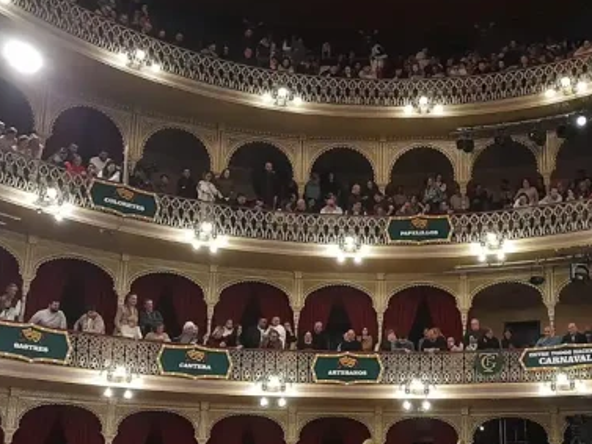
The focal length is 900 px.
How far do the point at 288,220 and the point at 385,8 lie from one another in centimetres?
778

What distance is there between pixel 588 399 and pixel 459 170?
651 cm

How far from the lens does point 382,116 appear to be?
21.8 metres

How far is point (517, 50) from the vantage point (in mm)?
23016

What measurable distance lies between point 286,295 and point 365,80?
5.71 meters

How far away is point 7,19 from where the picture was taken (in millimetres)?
17617

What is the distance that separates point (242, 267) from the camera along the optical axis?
22.0 meters

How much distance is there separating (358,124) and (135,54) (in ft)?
19.3

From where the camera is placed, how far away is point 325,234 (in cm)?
2107

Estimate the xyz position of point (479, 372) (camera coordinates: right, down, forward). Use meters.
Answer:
(4.03, 3.31, 19.51)

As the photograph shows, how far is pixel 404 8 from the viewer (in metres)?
25.2

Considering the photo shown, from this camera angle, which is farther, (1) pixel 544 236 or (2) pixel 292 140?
(2) pixel 292 140

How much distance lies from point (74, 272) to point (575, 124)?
12.1 meters

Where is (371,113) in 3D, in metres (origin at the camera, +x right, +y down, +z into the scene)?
(1.85, -2.66, 21.85)

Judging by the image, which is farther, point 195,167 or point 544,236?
point 195,167

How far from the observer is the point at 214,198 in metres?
20.9

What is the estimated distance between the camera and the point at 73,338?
60.1ft

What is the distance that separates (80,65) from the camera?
63.9 feet

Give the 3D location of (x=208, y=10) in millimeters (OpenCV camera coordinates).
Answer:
(-2489, -6031, 25565)

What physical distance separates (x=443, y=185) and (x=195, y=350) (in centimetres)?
743
